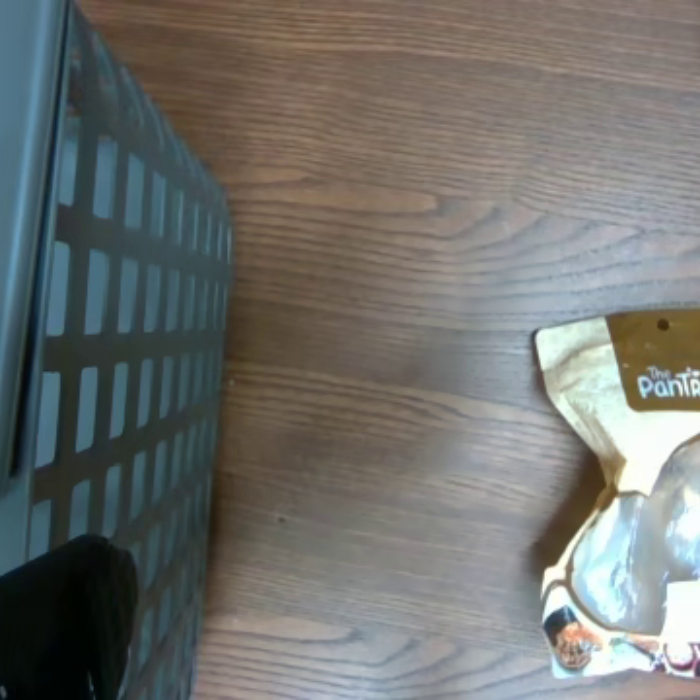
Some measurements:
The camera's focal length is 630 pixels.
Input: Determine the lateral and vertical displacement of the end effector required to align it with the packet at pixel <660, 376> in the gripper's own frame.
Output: 13.8 centimetres right, then 10.5 centimetres down
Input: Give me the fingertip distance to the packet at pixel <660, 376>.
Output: 31.2 centimetres
